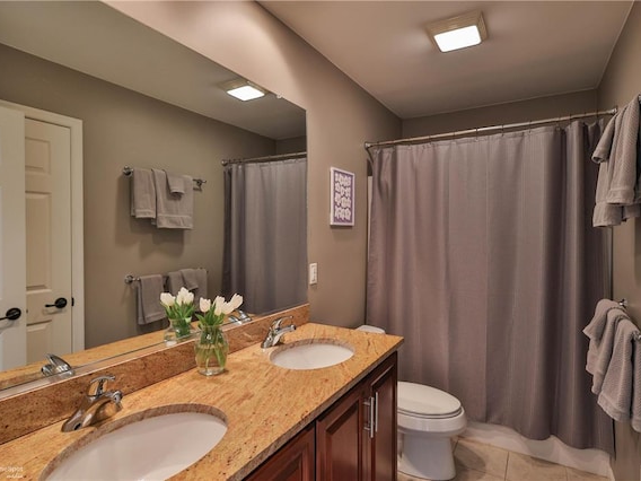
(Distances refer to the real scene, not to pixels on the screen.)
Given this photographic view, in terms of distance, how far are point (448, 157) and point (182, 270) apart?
180 centimetres

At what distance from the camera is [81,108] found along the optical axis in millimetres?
1126

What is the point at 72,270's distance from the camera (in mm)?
1114

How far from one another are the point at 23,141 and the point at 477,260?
2251 mm

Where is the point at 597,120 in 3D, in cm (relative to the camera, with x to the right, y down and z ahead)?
(163, -71, 211)

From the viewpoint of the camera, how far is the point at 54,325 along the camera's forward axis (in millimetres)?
1073

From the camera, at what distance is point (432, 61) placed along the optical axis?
222cm

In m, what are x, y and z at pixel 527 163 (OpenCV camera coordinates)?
(1.24, -0.46, 2.15)

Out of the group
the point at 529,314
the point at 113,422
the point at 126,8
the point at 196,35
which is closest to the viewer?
the point at 113,422

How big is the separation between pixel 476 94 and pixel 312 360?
2258 mm

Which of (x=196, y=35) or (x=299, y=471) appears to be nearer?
(x=299, y=471)

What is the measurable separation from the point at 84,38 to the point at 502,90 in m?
2.57

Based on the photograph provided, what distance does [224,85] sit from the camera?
1.58 m

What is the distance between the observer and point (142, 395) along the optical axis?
3.78 ft

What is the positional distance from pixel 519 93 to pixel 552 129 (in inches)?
29.2

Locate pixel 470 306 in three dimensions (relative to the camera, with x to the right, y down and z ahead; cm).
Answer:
(96, 42, 233)

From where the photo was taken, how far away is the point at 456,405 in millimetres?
2010

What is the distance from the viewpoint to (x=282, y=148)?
191cm

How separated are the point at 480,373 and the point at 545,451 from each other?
0.57m

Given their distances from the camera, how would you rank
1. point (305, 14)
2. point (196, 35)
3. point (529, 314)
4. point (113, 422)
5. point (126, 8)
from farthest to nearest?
point (529, 314)
point (305, 14)
point (196, 35)
point (126, 8)
point (113, 422)

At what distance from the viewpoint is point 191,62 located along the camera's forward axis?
1443mm

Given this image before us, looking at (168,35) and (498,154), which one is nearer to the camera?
(168,35)

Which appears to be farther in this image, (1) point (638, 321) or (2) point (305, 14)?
(2) point (305, 14)
